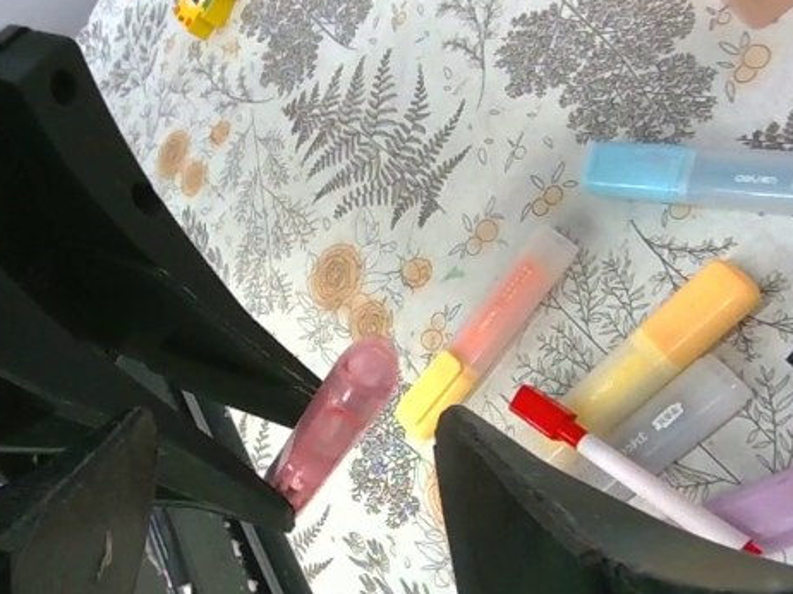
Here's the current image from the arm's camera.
If I put my fingers on the right side of the purple highlighter at [790, 509], from the camera's view, are they between the purple highlighter at [790, 509] and the orange highlighter at [460, 364]? No
Suppose the frame were flipped horizontally; would the orange highlighter at [460, 364] then be leftward of the yellow highlighter at [718, 296]? No
Which side of the photo, bottom or top, should a crop start from so that the purple highlighter at [790, 509] disappears before the orange highlighter at [460, 364]? Bottom
To keep a napkin apart from the yellow highlighter at [718, 296], which side of the photo, right or left, should it be placed on? Left
If the picture were mirrored top-to-bottom, would the purple highlighter at [790, 509] then sit nearer the bottom edge than the red-capped marker at [536, 407]? No
